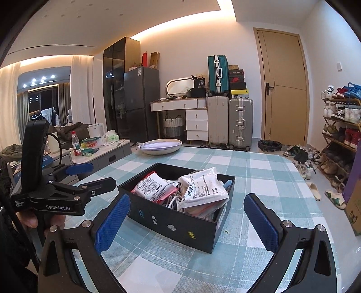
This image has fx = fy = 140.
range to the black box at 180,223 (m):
0.17
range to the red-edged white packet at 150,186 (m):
0.22
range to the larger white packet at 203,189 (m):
0.20
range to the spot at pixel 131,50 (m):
2.12
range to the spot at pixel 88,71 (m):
2.49
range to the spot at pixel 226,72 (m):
1.68
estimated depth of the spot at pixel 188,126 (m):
2.13
